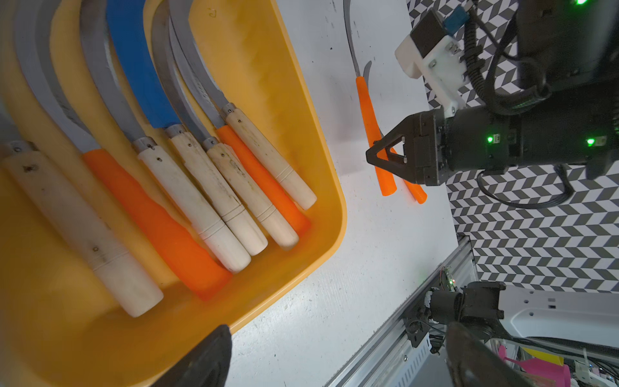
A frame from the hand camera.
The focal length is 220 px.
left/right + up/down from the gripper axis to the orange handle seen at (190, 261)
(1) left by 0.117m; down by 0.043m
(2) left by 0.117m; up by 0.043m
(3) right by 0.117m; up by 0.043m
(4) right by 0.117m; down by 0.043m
1
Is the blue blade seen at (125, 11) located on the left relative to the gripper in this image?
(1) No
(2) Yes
2
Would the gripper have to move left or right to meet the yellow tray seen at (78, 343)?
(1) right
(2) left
2
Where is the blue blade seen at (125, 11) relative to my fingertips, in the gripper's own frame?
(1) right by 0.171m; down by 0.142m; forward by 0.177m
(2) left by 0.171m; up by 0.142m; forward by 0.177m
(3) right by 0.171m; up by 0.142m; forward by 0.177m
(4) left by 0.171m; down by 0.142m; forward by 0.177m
2
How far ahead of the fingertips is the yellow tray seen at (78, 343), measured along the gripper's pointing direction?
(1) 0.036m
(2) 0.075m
1
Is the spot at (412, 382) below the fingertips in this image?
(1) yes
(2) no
1
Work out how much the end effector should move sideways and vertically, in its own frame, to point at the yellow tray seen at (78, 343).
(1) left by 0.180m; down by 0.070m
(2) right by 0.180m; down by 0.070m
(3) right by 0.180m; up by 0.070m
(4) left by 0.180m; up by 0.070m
1
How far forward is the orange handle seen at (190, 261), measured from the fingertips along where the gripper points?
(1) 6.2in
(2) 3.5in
2
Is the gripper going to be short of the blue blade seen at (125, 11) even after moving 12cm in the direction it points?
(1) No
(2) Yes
2
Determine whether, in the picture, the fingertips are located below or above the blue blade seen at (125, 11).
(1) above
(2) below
2
